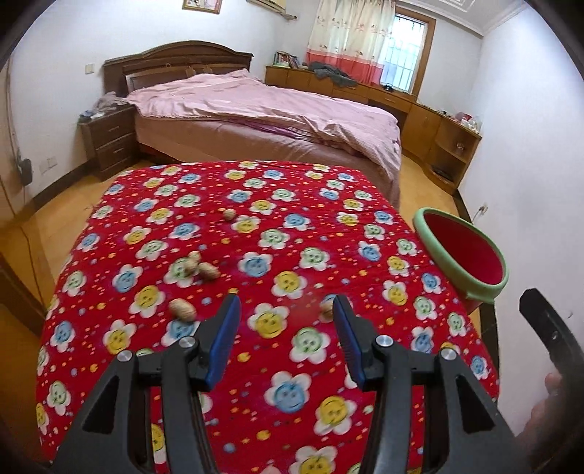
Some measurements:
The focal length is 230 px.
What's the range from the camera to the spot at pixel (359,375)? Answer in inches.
Looks like 3 inches.
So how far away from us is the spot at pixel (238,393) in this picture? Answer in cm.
Estimated at 15 centimeters.
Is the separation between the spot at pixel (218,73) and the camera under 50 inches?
nope
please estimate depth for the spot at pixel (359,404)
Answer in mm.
I'd say 155 millimeters.
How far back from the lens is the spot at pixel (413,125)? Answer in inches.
Maybe 94 inches.
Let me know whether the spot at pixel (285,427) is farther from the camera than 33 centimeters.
nope
